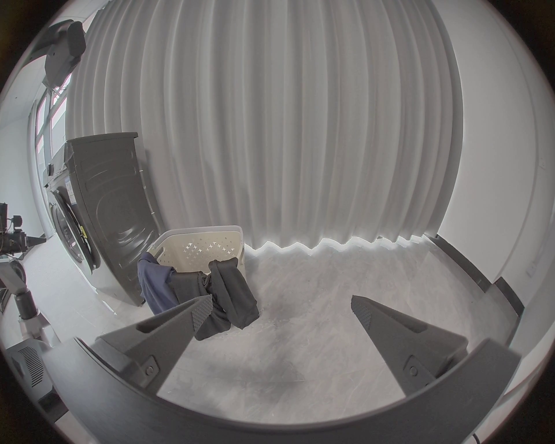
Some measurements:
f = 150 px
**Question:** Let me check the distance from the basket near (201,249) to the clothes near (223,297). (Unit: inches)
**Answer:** Roughly 13.0 inches in a straight line.

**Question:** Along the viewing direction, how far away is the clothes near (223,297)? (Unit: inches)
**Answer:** It's about 16.7 inches away.

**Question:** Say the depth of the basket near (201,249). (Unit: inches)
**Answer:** 26.3 inches, roughly.

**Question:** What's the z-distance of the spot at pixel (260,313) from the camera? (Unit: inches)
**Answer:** Somewhere near 24.7 inches.

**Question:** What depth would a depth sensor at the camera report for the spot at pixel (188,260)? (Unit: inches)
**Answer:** Roughly 27.0 inches.

